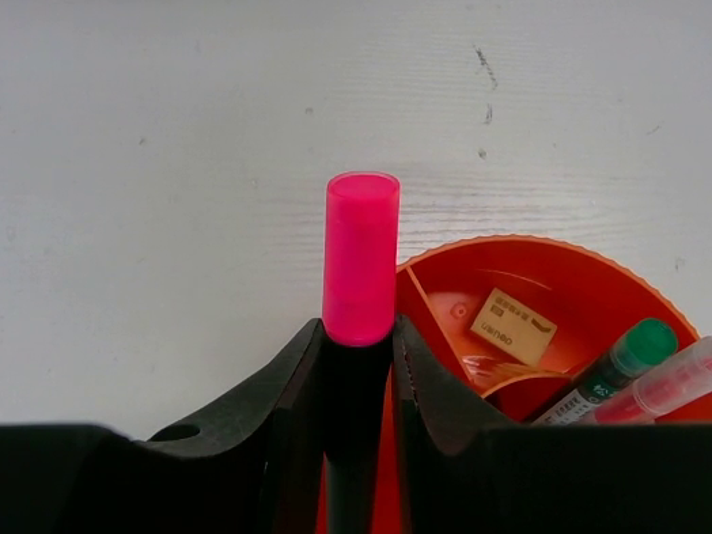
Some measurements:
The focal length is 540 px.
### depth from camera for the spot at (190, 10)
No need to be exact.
0.29m

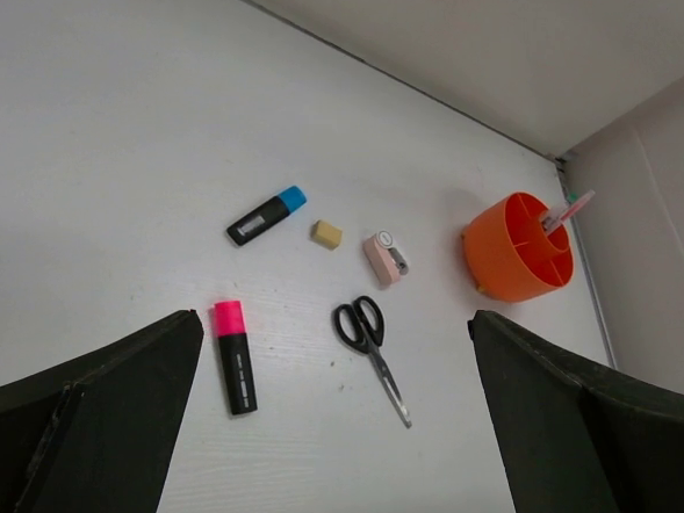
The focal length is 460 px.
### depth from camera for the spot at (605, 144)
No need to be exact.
0.96m

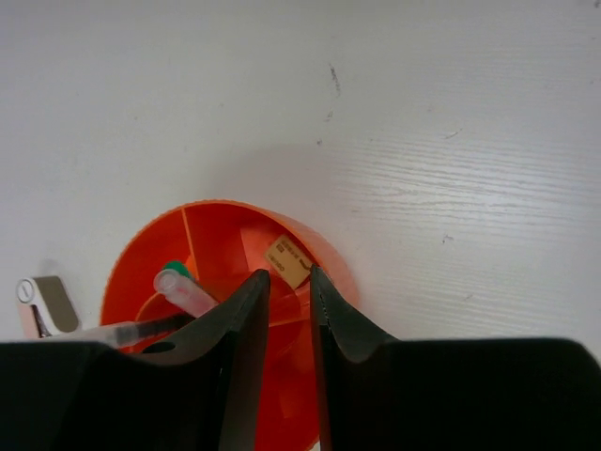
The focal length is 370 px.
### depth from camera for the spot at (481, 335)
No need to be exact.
0.25m

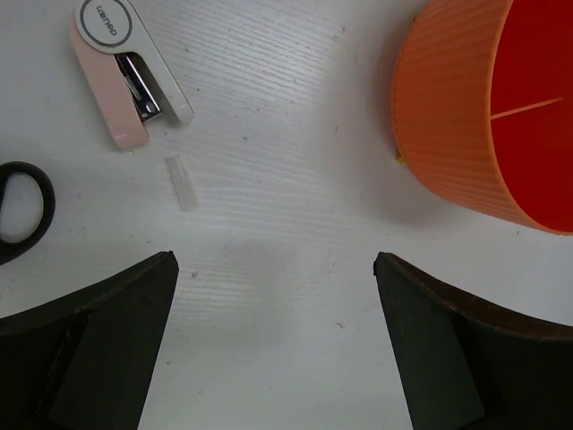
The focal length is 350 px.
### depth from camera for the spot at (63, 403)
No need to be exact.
0.07m

